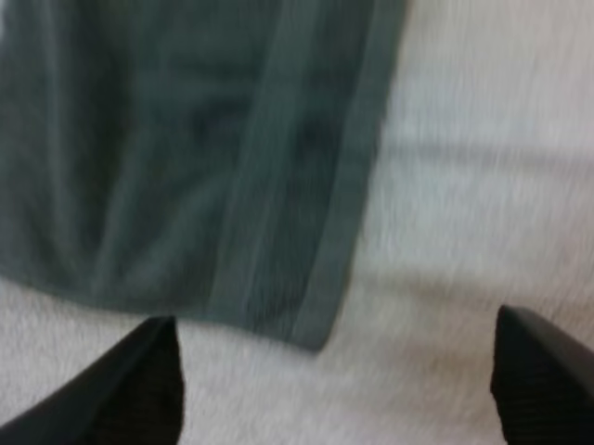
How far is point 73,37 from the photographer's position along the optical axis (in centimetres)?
35.6

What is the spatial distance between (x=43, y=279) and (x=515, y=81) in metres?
0.288

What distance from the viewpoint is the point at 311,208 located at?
30.1 centimetres

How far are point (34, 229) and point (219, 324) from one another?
13.7 centimetres

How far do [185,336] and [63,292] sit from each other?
0.084 metres

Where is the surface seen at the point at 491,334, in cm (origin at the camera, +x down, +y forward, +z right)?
(4.8, 26.4, 8.7)

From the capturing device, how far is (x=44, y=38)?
37.0cm

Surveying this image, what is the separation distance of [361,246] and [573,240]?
9.9cm

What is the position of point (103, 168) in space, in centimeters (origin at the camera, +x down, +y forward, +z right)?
(-3.8, 34.2, -12.0)

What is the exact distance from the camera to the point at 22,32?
14.96 inches

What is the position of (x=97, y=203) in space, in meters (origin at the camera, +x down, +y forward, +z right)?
(-0.017, 0.338, -0.122)

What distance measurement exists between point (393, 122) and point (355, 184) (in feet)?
0.128

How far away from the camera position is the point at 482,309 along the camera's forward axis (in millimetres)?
267

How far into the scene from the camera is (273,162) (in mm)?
310

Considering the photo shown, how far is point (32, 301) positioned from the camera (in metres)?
0.342

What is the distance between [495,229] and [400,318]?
0.206 feet

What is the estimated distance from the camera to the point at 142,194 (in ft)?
1.081

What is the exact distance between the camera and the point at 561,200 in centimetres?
26.9

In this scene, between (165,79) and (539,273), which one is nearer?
(539,273)

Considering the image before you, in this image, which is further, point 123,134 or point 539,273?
point 123,134
